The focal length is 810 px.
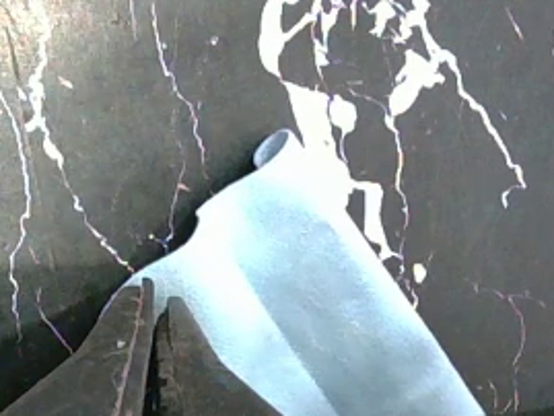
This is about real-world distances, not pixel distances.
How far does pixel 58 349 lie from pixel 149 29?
61 mm

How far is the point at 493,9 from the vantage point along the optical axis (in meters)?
0.211

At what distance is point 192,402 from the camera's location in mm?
92

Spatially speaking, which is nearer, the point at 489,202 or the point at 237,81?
the point at 237,81

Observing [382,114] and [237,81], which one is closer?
[237,81]

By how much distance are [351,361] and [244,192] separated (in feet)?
0.152

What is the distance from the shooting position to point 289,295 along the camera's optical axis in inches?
6.68

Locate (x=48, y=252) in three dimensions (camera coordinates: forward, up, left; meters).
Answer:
(0.139, -0.008, 0.040)

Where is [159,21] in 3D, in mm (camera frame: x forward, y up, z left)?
(152, 35, 22)

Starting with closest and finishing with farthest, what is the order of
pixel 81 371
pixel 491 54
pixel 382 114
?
pixel 81 371 → pixel 382 114 → pixel 491 54

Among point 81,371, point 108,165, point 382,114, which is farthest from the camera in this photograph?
point 382,114

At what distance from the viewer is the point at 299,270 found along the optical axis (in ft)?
0.558

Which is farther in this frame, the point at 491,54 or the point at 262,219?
the point at 491,54

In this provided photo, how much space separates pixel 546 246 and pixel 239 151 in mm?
103

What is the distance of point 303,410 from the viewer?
0.573ft

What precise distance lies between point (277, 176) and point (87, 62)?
0.045 meters

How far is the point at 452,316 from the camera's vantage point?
204 mm

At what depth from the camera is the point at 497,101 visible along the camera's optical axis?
0.212 m

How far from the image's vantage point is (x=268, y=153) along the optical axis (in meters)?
0.167

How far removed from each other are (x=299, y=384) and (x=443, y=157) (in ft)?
0.217

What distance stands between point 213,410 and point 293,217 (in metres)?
0.081

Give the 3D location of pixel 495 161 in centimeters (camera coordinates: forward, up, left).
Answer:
(21.2, 1.2, -5.4)

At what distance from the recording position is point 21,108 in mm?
136
